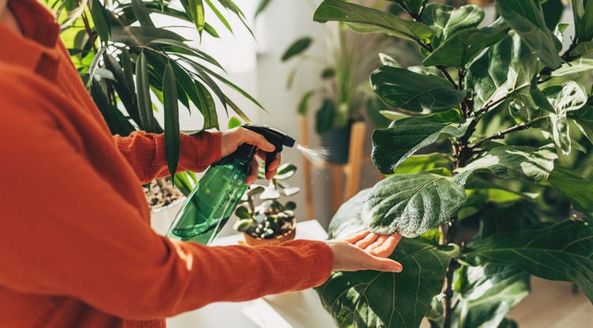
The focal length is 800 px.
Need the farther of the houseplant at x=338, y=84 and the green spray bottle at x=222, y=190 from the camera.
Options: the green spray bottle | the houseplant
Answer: the houseplant
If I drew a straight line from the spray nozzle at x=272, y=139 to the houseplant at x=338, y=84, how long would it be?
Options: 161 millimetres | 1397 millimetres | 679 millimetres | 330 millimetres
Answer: 1397 millimetres
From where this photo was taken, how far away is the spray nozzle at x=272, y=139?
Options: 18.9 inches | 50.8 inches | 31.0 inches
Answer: 50.8 inches
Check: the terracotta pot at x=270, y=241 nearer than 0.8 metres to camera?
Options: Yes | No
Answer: No
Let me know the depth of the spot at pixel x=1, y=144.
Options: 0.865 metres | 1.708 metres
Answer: 0.865 metres
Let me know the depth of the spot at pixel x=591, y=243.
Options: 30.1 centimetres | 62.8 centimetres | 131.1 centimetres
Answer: 131.1 centimetres
